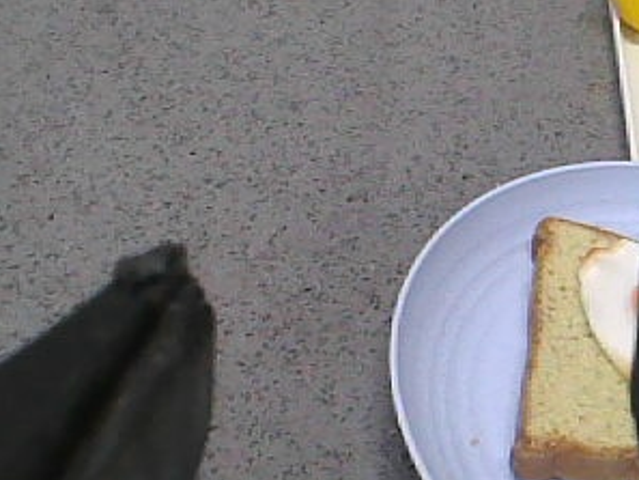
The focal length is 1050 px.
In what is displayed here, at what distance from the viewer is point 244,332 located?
0.43 meters

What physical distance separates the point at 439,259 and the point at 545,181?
0.07 m

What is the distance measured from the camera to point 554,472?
1.209 feet

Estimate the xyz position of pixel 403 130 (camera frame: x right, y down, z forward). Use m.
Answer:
(0.041, -0.054, 0.521)

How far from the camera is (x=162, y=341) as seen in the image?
0.10 metres

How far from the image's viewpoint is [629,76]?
553 mm

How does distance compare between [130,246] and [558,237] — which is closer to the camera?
[558,237]

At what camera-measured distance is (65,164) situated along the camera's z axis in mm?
498

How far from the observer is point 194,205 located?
0.48 meters

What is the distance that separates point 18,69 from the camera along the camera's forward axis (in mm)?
551

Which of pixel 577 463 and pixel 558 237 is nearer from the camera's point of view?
pixel 577 463

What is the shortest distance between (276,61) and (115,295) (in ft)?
1.54

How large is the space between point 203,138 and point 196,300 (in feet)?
1.34

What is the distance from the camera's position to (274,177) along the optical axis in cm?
49.4

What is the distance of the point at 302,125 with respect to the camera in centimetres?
52.2

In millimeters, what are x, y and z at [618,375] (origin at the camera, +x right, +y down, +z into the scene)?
(107, 49, 379)

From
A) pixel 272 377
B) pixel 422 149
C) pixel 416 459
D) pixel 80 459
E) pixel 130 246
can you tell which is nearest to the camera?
pixel 80 459

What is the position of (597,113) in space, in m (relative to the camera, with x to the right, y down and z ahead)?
(0.144, -0.064, 0.534)

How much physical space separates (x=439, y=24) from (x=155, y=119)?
17.4 cm

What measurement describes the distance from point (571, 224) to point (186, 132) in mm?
193

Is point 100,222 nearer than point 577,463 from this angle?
No

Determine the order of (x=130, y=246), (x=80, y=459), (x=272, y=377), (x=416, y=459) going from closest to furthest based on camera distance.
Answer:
1. (x=80, y=459)
2. (x=416, y=459)
3. (x=272, y=377)
4. (x=130, y=246)

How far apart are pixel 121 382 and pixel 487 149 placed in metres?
0.43
